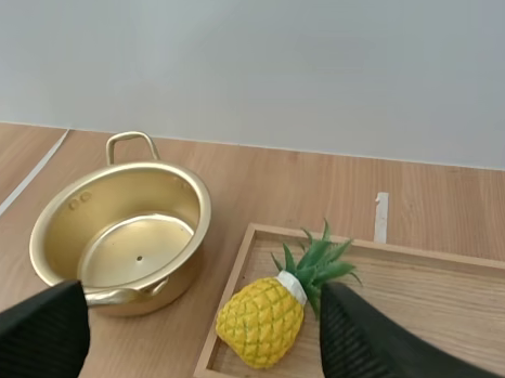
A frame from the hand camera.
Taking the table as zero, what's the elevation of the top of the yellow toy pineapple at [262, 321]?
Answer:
It reaches 2.7 inches.
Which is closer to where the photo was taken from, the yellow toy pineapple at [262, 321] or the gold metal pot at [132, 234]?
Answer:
The yellow toy pineapple is nearer.
